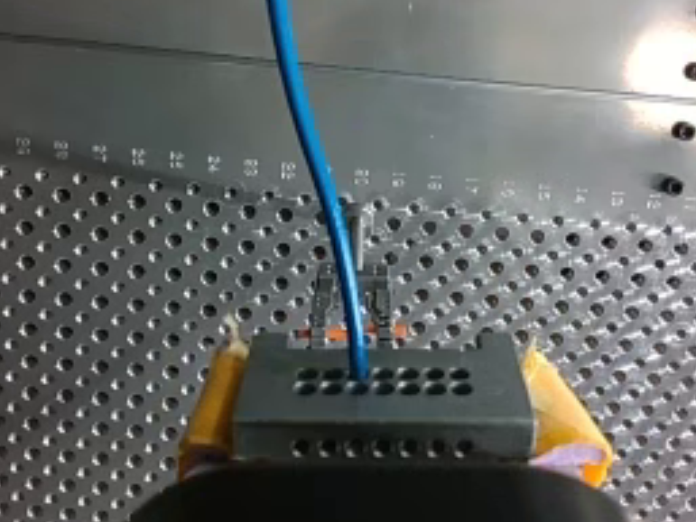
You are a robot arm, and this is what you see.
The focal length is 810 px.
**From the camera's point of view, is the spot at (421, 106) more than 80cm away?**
Nope

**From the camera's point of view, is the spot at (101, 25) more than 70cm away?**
Nope

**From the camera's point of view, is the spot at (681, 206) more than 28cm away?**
Yep

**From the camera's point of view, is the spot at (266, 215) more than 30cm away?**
Yep

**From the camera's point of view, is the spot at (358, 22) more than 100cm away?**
Nope

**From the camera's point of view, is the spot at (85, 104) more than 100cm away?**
Nope

